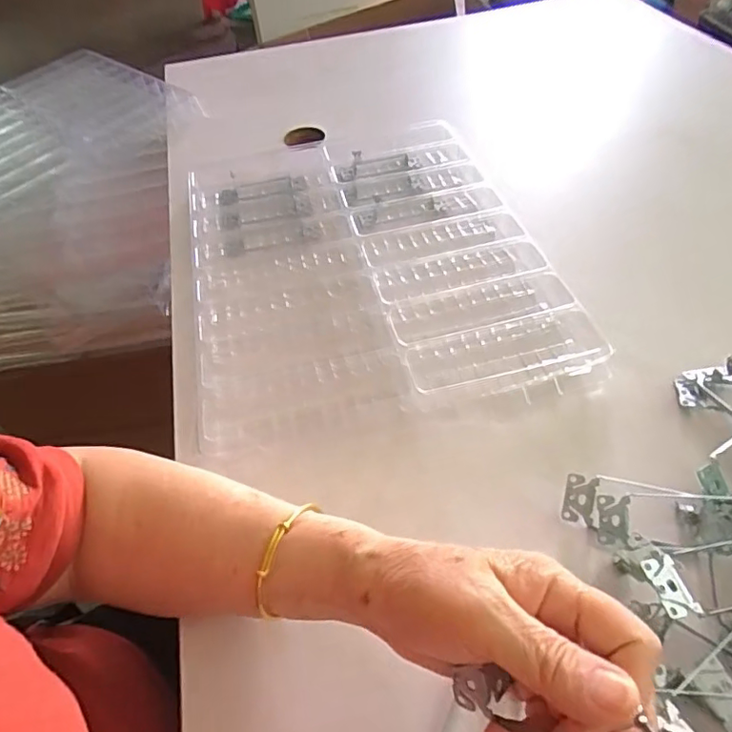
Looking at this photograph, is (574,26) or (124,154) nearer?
(124,154)

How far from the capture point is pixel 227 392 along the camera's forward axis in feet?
1.55

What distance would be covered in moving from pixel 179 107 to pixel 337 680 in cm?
79.9

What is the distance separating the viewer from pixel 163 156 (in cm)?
80.2

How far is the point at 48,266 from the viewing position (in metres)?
0.75

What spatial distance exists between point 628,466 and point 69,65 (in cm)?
117.7

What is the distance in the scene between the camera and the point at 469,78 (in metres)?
1.07

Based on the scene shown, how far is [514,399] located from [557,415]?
0.04 metres

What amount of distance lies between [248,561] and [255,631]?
74 mm

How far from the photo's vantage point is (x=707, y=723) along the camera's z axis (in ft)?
0.94

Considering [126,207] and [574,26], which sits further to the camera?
[574,26]

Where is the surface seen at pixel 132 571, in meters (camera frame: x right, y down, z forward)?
(-0.135, 0.118, 0.314)

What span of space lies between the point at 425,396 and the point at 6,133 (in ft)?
2.81

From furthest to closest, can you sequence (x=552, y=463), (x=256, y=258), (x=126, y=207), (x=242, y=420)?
1. (x=126, y=207)
2. (x=256, y=258)
3. (x=242, y=420)
4. (x=552, y=463)

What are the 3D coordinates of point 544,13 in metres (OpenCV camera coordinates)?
(0.338, -0.666, 0.990)

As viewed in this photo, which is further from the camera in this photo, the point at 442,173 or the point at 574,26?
the point at 574,26

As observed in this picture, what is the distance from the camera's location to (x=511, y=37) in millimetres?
1019

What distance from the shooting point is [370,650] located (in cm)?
33.7

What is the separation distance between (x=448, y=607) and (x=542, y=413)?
238 millimetres

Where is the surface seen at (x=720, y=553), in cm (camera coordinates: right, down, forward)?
(23.3, 12.3, 35.5)

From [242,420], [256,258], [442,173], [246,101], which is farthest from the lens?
[246,101]

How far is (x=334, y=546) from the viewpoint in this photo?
0.944 feet

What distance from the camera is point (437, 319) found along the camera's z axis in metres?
0.51
